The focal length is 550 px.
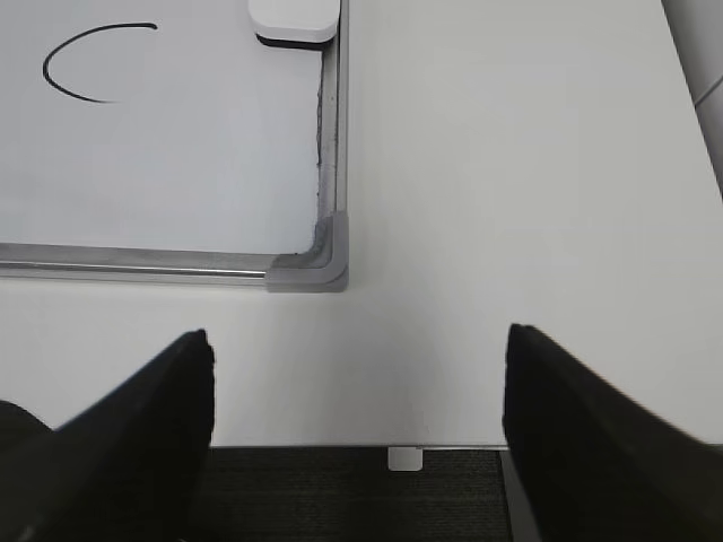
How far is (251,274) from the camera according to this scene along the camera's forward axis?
31.8 centimetres

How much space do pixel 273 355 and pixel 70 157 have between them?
177mm

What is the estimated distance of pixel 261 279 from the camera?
320 millimetres

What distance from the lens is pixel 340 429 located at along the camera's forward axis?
0.981ft

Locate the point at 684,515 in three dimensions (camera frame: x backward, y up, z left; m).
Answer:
(-0.060, -0.029, -0.035)

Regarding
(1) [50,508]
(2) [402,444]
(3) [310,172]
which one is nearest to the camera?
(1) [50,508]

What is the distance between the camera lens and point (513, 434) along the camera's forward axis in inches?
4.55

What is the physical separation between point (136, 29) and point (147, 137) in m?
0.089

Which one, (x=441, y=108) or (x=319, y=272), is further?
(x=441, y=108)

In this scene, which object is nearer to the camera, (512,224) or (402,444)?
(402,444)

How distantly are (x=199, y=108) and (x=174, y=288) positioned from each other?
123 millimetres

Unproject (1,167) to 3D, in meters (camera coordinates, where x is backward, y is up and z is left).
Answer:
(-0.336, 0.050, 0.218)

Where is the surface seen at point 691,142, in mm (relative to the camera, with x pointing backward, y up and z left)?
(-395, 76, -232)

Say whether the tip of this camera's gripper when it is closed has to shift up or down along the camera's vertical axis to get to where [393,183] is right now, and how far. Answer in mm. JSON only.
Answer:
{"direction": "up", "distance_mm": 69}

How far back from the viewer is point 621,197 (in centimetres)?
37.3

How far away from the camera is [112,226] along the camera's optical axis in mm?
328

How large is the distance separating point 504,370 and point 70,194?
0.905 ft

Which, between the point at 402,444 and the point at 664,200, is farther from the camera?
the point at 664,200

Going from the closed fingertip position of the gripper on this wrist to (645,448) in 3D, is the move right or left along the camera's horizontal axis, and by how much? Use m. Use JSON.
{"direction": "right", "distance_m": 0.039}

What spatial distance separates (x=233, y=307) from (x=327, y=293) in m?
0.055

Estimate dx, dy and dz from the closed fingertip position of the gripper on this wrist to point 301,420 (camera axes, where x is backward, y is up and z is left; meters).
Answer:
(-0.178, -0.066, 0.033)

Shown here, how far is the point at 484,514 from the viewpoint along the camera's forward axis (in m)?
0.900

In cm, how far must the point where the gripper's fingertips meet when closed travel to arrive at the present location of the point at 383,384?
19.6

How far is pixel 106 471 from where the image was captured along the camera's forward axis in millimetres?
71

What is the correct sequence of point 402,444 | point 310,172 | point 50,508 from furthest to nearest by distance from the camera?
point 310,172
point 402,444
point 50,508

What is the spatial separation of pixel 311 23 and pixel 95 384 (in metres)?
0.261

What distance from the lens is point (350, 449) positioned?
12.52 inches
